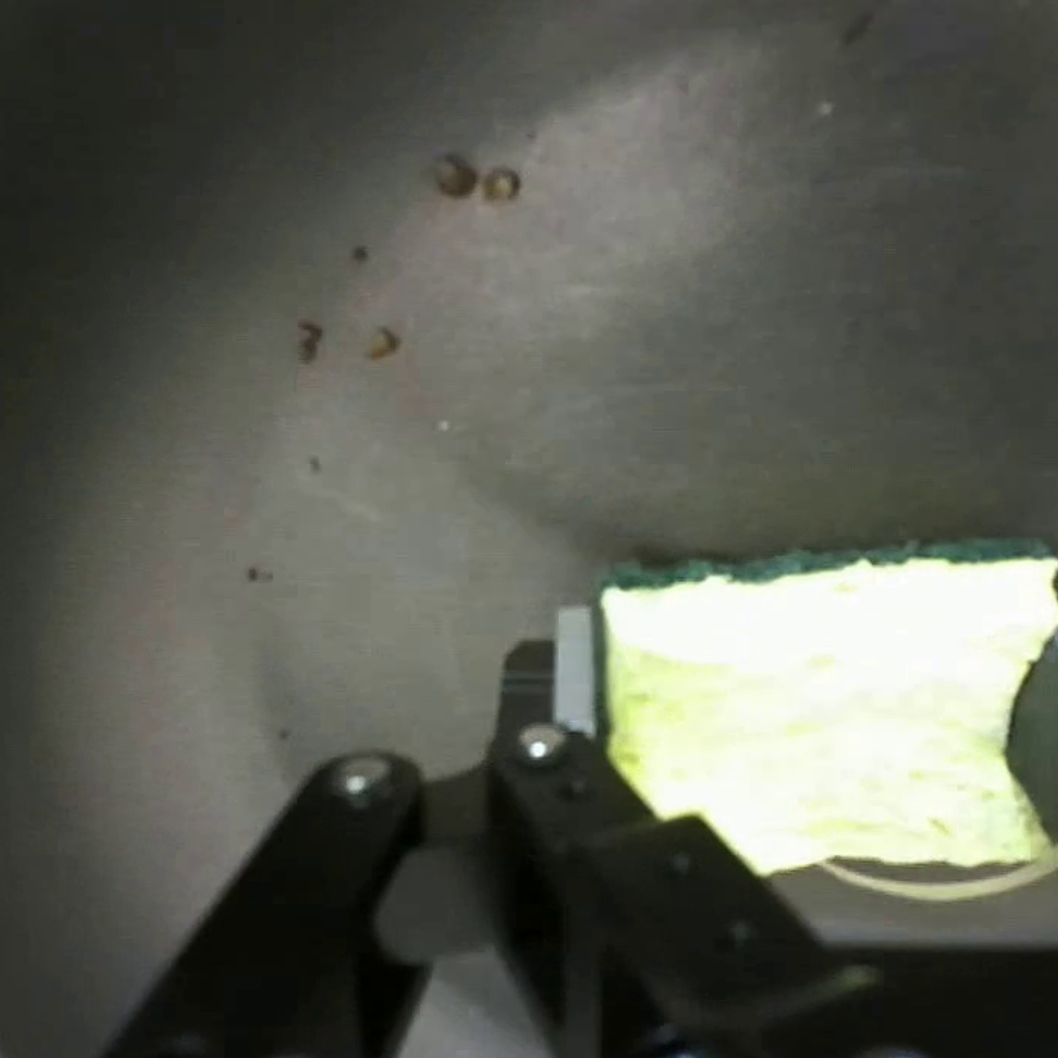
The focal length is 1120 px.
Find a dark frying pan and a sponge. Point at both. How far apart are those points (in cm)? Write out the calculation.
Dark frying pan: pixel (72, 458), depth: about 16.2 cm
Sponge: pixel (835, 689), depth: about 15.6 cm
Offset in the image plane: about 11.4 cm
Depth offset = 16.2 - 15.6 = 0.6 cm
Distance = sqrt(offset in the image plane^2 + depth offset^2) = sqrt(11.4^2 + 0.6^2) = 11.4 cm
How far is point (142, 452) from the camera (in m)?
0.169
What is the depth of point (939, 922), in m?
0.192
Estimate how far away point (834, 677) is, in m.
0.155
